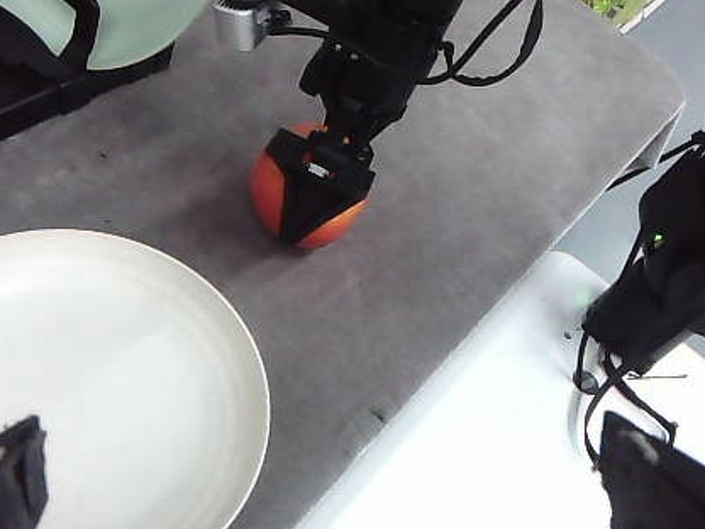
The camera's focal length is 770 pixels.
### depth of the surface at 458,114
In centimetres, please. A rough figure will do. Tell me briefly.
Depth: 69 cm.

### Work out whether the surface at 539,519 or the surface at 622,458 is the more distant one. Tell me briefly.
The surface at 539,519 is further away.

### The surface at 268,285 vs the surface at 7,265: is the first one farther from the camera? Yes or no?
Yes

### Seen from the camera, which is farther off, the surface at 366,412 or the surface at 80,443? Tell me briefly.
The surface at 366,412, by depth.

